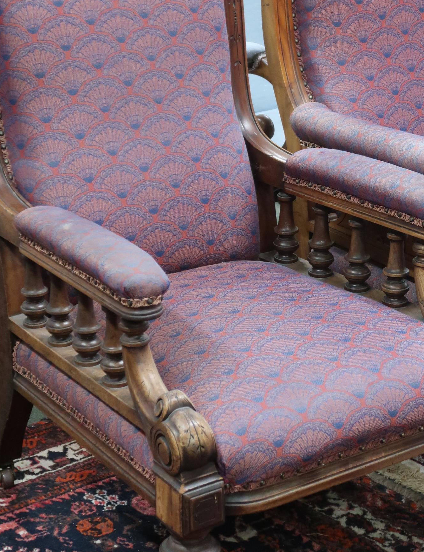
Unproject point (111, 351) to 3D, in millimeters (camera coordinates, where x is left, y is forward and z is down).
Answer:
(163, 1506, 122)

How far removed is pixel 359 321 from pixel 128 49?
2.42 ft

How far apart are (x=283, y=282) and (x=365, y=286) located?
174 mm

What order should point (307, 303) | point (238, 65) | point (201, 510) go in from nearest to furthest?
1. point (201, 510)
2. point (307, 303)
3. point (238, 65)

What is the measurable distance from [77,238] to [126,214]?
1.27 feet

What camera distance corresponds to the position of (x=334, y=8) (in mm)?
2186

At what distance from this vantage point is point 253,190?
203 centimetres

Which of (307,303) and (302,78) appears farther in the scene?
(302,78)

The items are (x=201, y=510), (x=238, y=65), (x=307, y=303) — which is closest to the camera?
(x=201, y=510)

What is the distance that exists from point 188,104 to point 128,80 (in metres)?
0.14

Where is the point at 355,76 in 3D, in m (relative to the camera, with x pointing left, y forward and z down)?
(-0.34, 2.19, -0.47)

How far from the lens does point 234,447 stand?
1.36 metres

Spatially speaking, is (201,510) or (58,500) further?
(58,500)

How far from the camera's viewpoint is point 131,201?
74.5 inches

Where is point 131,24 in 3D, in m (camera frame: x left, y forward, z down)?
(0.16, 1.90, -0.51)

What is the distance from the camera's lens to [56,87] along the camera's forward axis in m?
1.84

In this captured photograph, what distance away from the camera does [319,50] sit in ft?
7.17

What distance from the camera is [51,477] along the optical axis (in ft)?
6.89

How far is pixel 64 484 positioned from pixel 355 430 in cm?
86

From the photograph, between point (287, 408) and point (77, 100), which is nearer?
point (287, 408)

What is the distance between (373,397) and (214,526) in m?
0.32

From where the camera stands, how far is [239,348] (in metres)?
1.56

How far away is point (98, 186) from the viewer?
186cm
